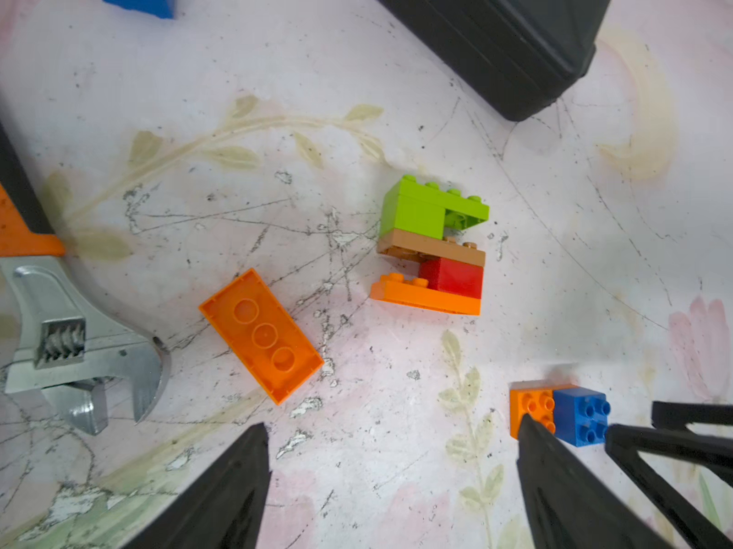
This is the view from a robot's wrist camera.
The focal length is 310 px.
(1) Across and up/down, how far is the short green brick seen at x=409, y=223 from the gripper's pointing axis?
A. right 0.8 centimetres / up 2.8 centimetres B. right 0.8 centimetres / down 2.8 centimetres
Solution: A. right 0.8 centimetres / up 2.8 centimetres
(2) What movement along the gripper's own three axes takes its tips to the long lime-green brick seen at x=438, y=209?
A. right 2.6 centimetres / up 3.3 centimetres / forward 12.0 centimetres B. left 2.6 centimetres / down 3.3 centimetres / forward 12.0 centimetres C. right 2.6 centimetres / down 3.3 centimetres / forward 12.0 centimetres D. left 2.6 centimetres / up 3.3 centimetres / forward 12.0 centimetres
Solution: A. right 2.6 centimetres / up 3.3 centimetres / forward 12.0 centimetres
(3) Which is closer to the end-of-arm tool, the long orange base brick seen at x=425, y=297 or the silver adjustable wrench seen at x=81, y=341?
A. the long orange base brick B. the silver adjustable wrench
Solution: A. the long orange base brick
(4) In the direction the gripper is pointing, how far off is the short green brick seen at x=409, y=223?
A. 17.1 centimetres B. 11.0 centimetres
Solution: B. 11.0 centimetres
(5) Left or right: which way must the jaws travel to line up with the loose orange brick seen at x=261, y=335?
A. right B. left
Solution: B. left
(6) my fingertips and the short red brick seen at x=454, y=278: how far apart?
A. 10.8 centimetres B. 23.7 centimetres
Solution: A. 10.8 centimetres
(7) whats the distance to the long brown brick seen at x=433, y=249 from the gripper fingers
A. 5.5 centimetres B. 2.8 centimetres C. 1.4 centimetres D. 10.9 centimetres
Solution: D. 10.9 centimetres
